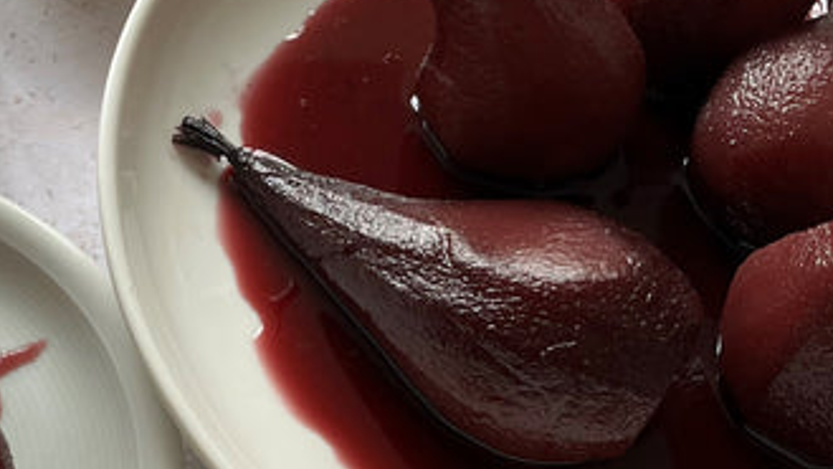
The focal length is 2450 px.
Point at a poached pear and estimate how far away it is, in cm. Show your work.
Position in the image: (484, 305)
Edge pixels: (175, 138), (667, 386)
Span in the image = √((667 - 175)² + (386 - 138)²) = 551 px
Real span ≈ 12.0 cm
Distance = focal length × real span / span in the image = 2450 × 12.0 / 551 = 53.4 cm
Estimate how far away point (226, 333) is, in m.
0.569
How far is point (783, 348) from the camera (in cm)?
52.7
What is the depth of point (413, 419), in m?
0.554
